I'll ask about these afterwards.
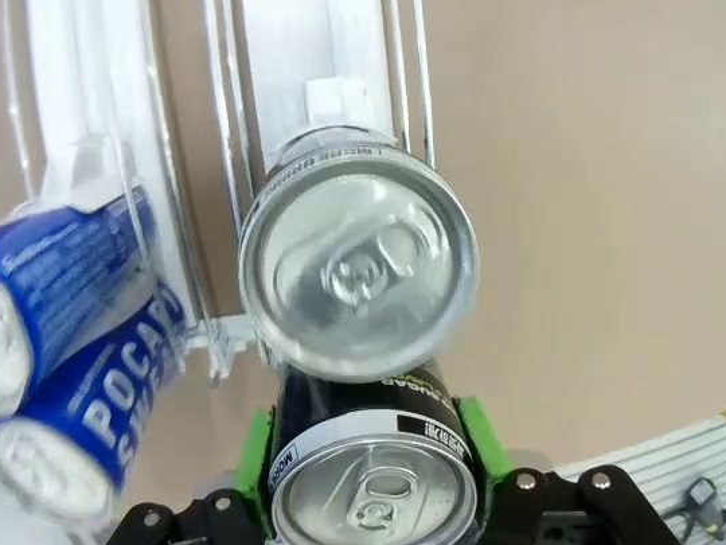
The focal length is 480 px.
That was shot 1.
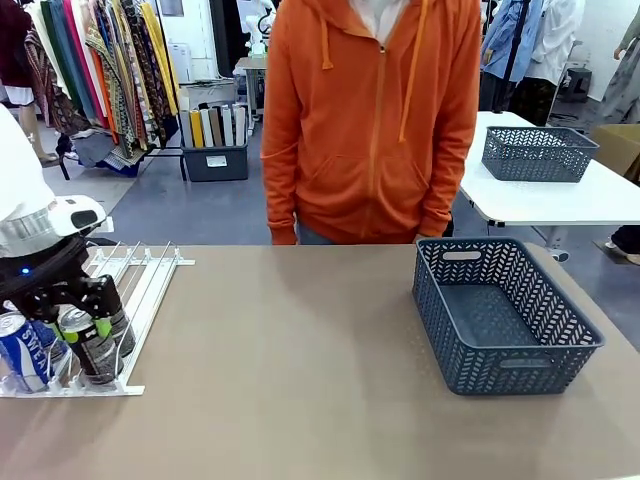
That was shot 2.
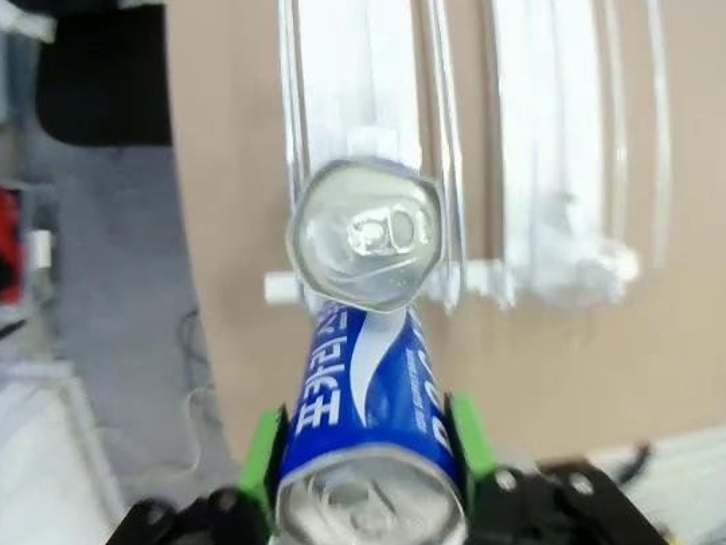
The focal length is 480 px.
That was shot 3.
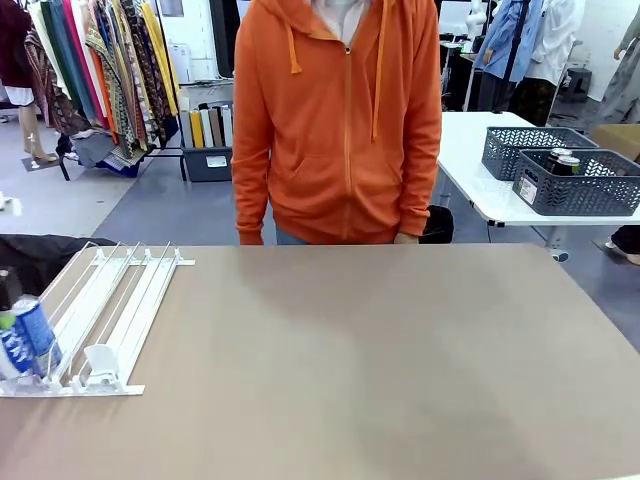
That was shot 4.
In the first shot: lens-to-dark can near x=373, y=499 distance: 11.3 centimetres
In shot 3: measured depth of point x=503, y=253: 29.6 centimetres
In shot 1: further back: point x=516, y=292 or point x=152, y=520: point x=516, y=292
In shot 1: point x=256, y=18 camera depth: 20.8 centimetres
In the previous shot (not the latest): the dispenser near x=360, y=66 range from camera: 26.9 centimetres
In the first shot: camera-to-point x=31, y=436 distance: 12.2 centimetres
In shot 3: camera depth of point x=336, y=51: 26.7 centimetres
